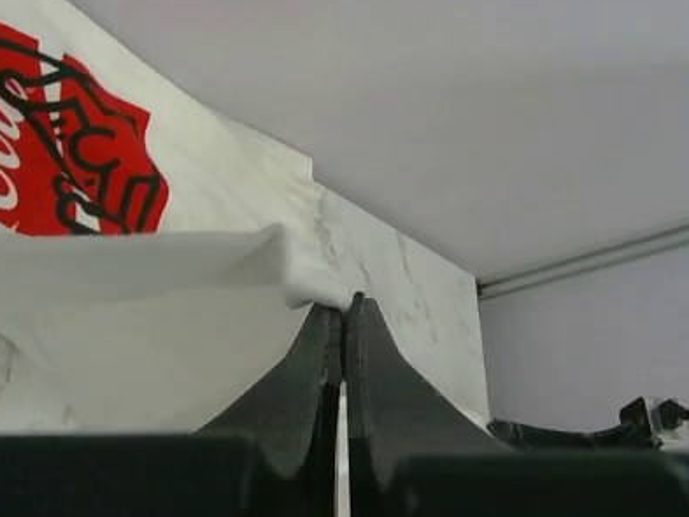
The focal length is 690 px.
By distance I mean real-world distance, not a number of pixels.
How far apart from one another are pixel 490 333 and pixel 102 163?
686mm

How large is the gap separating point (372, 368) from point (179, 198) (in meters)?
0.525

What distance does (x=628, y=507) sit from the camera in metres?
0.032

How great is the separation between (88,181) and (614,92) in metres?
0.484

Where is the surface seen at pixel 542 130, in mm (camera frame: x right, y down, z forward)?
(206, -133, 707)

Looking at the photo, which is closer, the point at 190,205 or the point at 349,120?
the point at 190,205

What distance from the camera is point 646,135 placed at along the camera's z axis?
71.7cm

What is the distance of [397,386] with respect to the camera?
0.096 m

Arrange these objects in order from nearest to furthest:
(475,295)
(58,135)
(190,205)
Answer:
(58,135), (190,205), (475,295)

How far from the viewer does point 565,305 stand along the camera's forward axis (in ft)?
3.258

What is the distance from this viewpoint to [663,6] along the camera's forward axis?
545 mm

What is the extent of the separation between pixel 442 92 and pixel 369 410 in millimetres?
592

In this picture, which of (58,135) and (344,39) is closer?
(58,135)

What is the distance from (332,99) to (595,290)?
527 millimetres

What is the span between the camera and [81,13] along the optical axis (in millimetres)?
545

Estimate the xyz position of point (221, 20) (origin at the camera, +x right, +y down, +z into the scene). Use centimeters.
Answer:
(-10.1, -19.5, 55.5)

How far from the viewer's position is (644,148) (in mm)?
738

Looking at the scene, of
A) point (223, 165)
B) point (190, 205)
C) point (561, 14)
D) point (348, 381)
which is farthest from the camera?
point (223, 165)

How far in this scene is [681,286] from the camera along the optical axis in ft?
2.957

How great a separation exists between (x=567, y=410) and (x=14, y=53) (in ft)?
2.601

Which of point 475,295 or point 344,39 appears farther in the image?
point 475,295

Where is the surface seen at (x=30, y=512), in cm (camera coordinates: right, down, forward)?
(-1.5, 1.2, 3.2)

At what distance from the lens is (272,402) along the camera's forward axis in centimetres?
9.1
